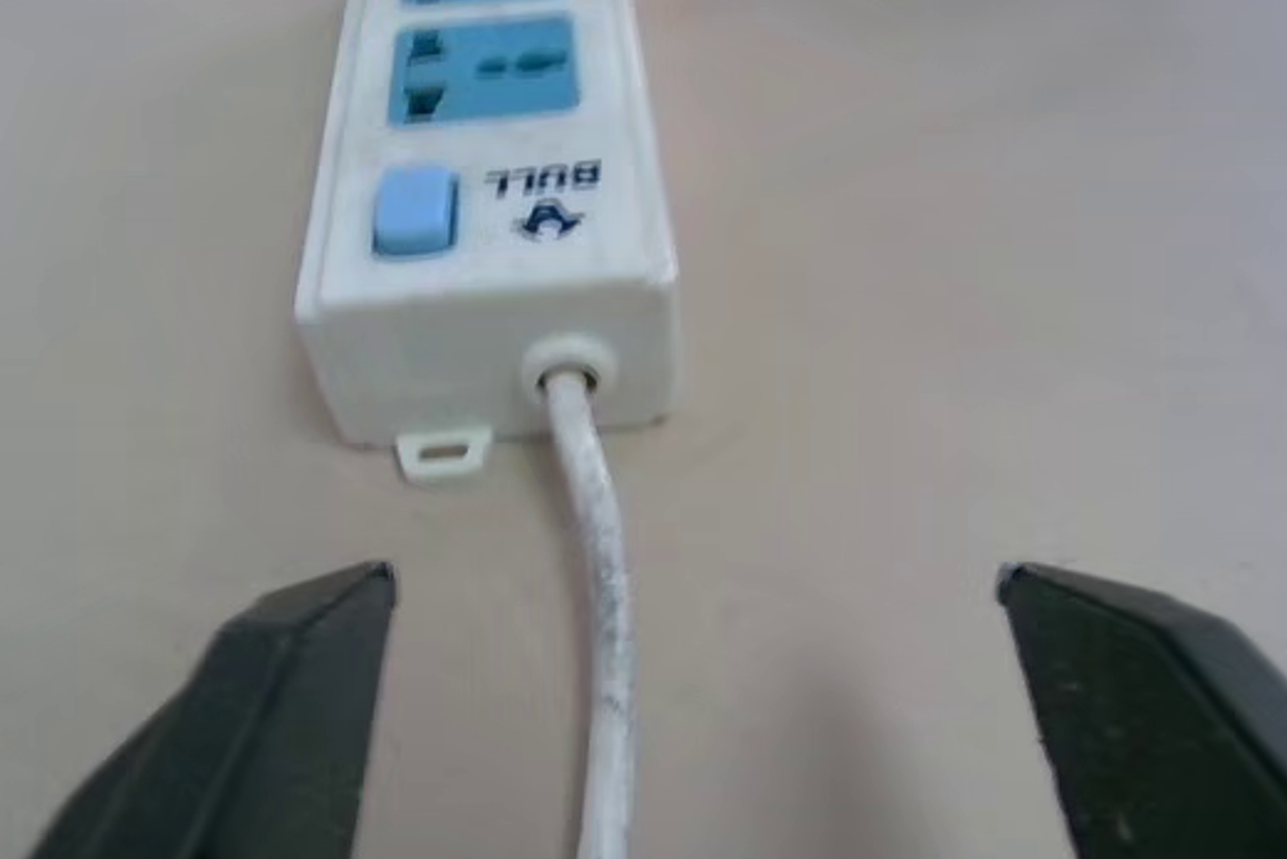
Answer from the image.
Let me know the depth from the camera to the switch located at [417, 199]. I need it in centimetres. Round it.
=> 15 centimetres.
